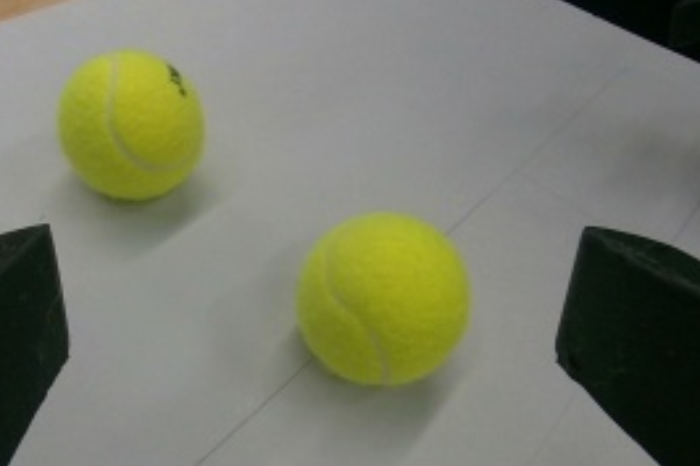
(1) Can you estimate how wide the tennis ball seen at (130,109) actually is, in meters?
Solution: about 0.06 m
